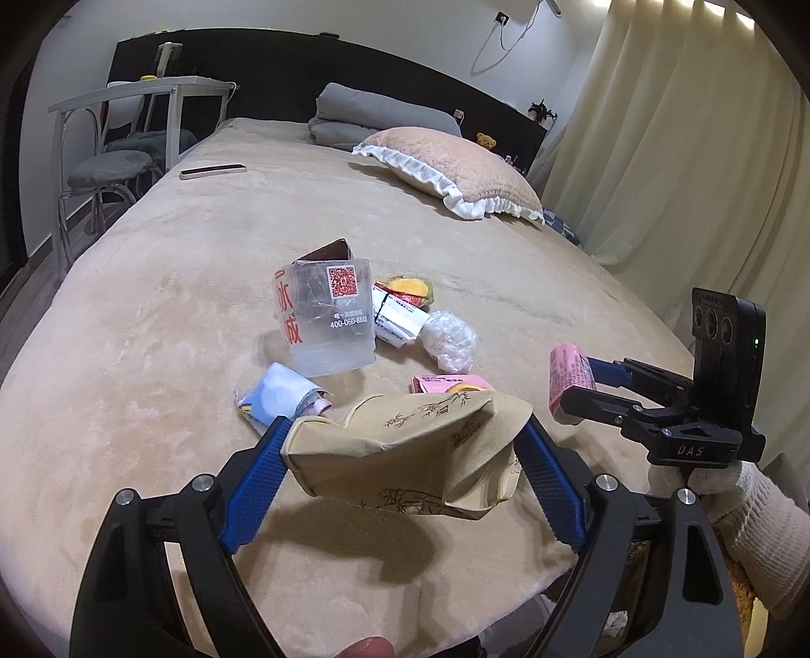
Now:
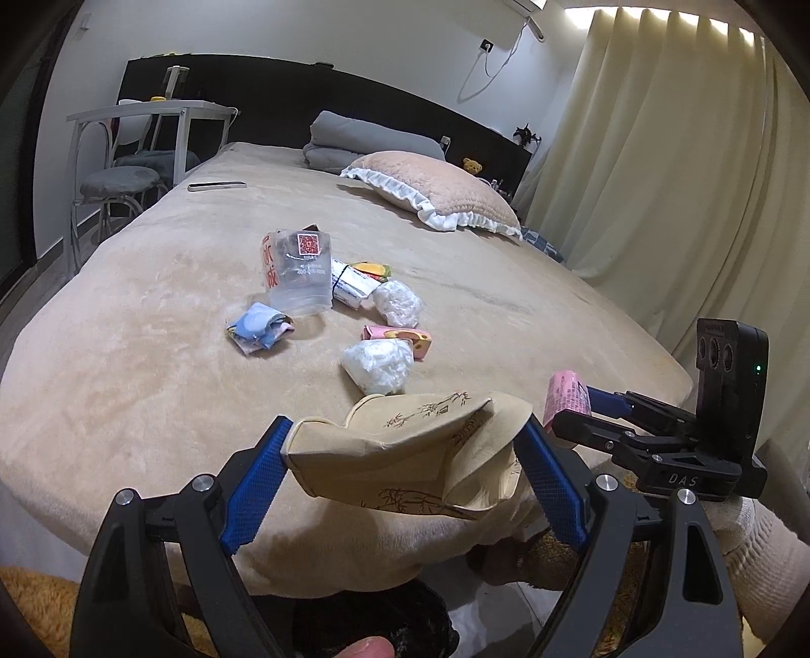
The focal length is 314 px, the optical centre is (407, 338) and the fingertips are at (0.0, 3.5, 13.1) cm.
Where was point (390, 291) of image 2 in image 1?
[443, 329]
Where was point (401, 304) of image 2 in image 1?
[457, 345]
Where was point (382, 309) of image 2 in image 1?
[433, 349]
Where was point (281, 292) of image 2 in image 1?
[308, 352]
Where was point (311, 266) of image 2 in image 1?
[348, 315]
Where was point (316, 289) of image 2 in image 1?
[356, 346]
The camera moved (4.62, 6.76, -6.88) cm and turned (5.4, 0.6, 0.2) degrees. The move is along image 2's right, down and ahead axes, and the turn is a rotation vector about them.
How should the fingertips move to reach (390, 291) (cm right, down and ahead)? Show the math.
In image 1: (443, 329)
Lens distortion: small
Corrected for the turn = (443, 329) rotated by (-5.4, -0.6, -0.2) degrees = (440, 358)
Parallax in y = 358 - 291 = 67 px
Pixels from centre = 358 - 338 = 20 px
Depth = (focal length * move down - pixels from centre * move ahead) / parallax = (314 * 6.76 - 20 * (-6.88)) / 67 = (2122.64 - (-137.6)) / 67 = 2260.24 / 67 = 33.7 cm
Right of the camera = (x - centre x) * depth / focal length = (390 - 407) * 33.7 / 314 = -1.8 cm
Down from the camera = (y - centre y) * depth / focal length = (291 - 338) * 33.7 / 314 = -5.0 cm
Offset = (right, down, depth) - fingertips = (-1.8, -5.0, 33.7) - (0.0, 3.5, 13.1) = (-1.8, -8.5, 20.6) cm
Is that point where the fingertips would close? no
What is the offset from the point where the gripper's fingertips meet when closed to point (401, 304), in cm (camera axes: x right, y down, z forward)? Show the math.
In image 1: (457, 345)
Lens distortion: small
Corrected for the turn = (457, 345) rotated by (-5.4, -0.6, -0.2) degrees = (454, 375)
Parallax in y = 375 - 304 = 71 px
Pixels from centre = 375 - 338 = 37 px
Depth = (focal length * move down - pixels from centre * move ahead) / parallax = (314 * 6.76 - 37 * (-6.88)) / 71 = (2122.64 - (-254.56)) / 71 = 2377.2 / 71 = 33.5 cm
Right of the camera = (x - centre x) * depth / focal length = (401 - 407) * 33.5 / 314 = -0.6 cm
Down from the camera = (y - centre y) * depth / focal length = (304 - 338) * 33.5 / 314 = -3.6 cm
Offset = (right, down, depth) - fingertips = (-0.6, -3.6, 33.5) - (0.0, 3.5, 13.1) = (-0.6, -7.1, 20.4) cm
Is that point where the fingertips would close? no
